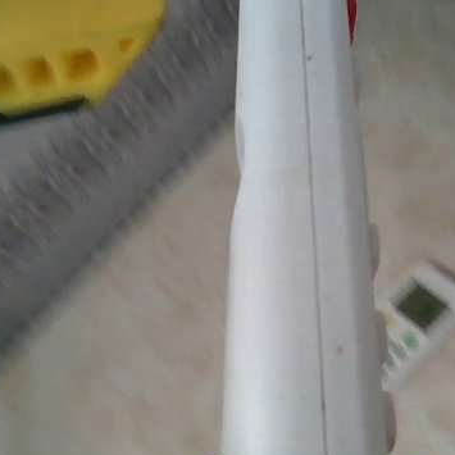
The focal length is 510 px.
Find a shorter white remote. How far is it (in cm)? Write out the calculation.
Pixel: (431, 303)
Edges: (387, 298), (437, 347)
Size in pixels = sqrt((437 - 387)**2 + (347 - 298)**2) = 70 px
True size ~ 5.3 cm
Distance from the camera = focal length * true size / size in pixels = 510 * 5.3 / 70 = 38.6 cm
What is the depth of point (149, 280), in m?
0.534
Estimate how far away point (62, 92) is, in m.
0.153
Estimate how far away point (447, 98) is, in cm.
47.7
